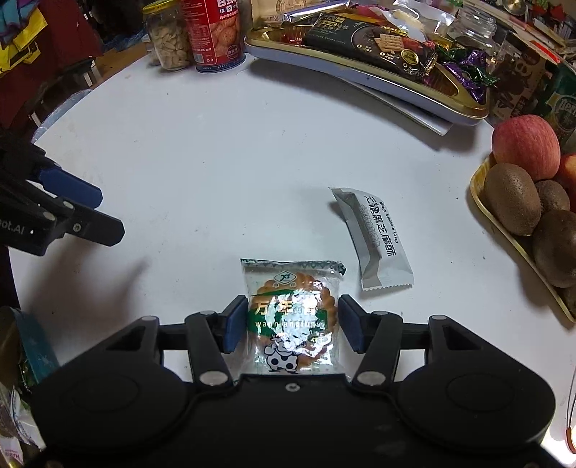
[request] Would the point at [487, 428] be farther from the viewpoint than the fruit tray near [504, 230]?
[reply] no
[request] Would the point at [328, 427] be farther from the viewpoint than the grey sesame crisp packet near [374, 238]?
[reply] no
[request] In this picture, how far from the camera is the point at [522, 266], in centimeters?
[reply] about 17.3 cm
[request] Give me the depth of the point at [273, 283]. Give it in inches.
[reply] about 5.1 in
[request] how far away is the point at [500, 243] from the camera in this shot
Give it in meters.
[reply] about 0.184 m
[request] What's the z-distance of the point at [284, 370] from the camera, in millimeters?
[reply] about 116 mm
